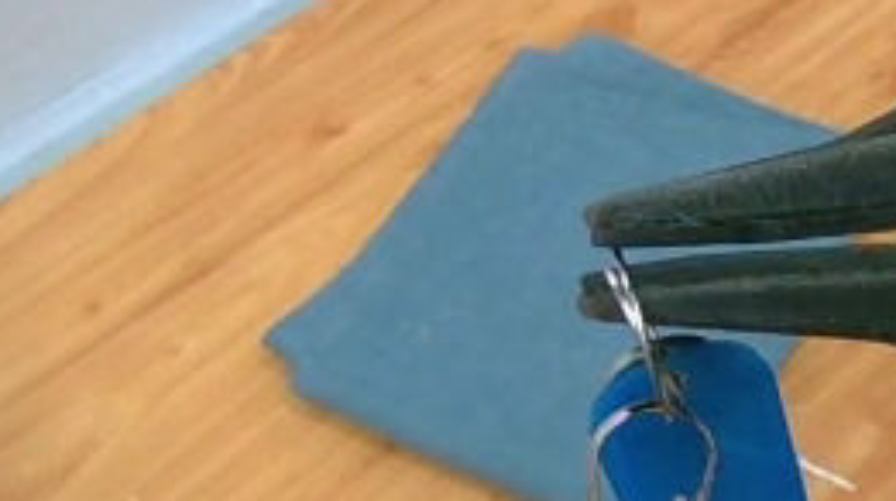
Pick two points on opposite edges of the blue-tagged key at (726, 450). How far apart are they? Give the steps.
Actual size: about 2.1 cm
Edge pixels: (608, 483), (790, 433)
Apparent size = sqrt((790 - 608)^2 + (483 - 433)^2) = 189 px
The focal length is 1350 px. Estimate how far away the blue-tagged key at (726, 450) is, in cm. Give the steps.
Distance = focal length * actual size / apparent size = 1350 * 2.1 / 189 = 15.0 cm
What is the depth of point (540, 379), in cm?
58.0
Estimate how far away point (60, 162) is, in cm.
69.2
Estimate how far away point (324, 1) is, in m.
0.751
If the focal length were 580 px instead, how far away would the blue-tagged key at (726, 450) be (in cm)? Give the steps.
Distance = focal length * actual size / apparent size = 580 * 2.1 / 189 = 6.4 cm
